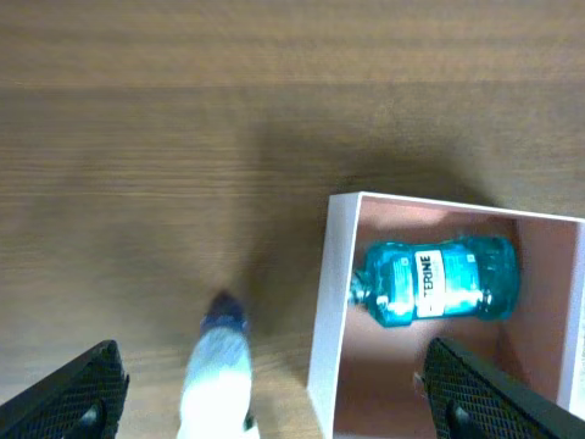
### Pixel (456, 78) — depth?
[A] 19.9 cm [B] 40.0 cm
[B] 40.0 cm

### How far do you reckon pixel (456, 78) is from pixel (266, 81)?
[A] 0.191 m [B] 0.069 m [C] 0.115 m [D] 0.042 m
[A] 0.191 m

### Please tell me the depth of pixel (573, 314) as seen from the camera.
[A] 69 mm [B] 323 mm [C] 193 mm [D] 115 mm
[B] 323 mm

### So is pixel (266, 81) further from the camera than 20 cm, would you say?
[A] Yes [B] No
[A] Yes

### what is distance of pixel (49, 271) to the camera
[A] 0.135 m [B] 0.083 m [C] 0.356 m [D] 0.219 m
[C] 0.356 m

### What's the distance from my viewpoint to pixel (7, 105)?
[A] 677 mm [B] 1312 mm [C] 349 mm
[C] 349 mm

